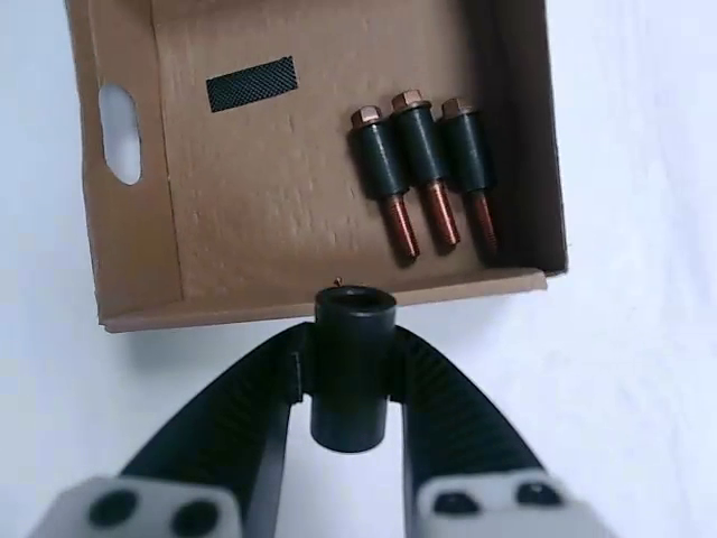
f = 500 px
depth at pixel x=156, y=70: 27 cm
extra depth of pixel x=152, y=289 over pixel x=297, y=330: 11 cm
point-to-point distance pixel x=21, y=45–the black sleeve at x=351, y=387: 29 cm
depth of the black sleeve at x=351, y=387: 13 cm
